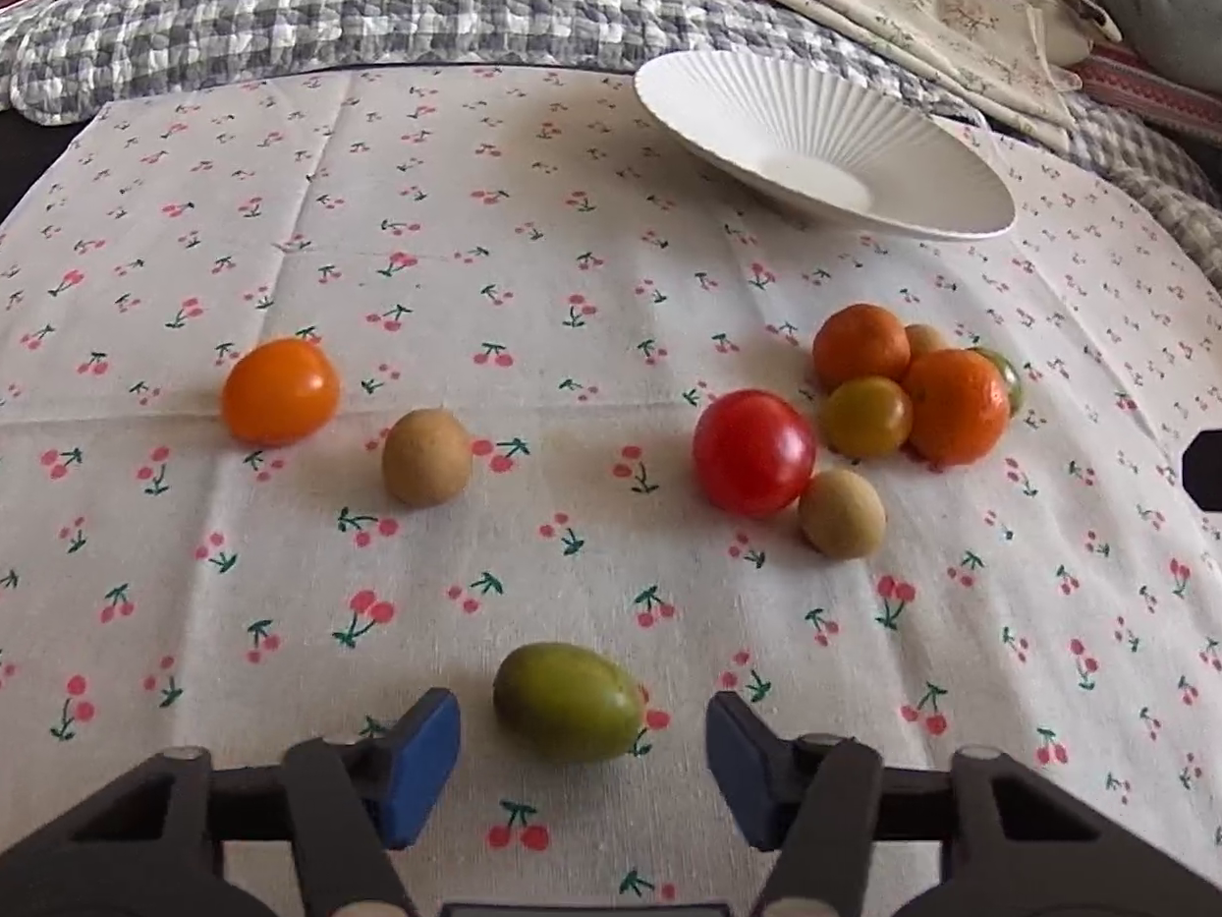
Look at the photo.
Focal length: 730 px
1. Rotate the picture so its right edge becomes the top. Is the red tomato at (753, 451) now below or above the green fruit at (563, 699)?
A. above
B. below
A. above
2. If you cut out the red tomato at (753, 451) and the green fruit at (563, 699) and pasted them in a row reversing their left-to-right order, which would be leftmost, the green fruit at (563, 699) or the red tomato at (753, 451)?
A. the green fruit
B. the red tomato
B. the red tomato
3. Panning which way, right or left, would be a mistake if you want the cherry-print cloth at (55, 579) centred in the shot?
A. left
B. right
B. right
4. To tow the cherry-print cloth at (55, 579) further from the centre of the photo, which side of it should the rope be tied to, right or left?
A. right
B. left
B. left
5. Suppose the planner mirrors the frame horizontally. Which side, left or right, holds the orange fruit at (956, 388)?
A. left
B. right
A. left
